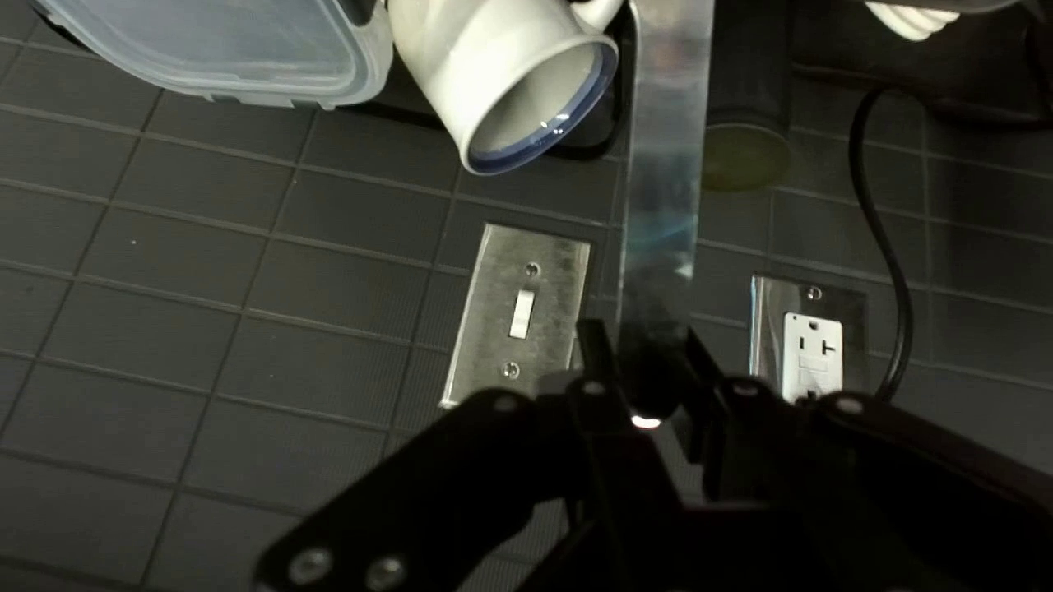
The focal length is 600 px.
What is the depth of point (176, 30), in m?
0.250
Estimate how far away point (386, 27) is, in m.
0.239
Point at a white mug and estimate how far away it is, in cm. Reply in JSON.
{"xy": [510, 60], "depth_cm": 25.4}
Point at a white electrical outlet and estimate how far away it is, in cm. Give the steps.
Location: (813, 342)
Edges: (783, 356), (842, 359)
Size in pixels = √((842 - 783)² + (359 - 356)²) = 59 px
Physical size ≈ 3.4 cm
Distance = focal length × physical size / size in pixels = 600 × 3.4 / 59 = 34.6 cm
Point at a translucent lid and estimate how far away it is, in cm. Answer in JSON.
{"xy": [268, 52], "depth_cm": 24.9}
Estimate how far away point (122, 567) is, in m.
0.297
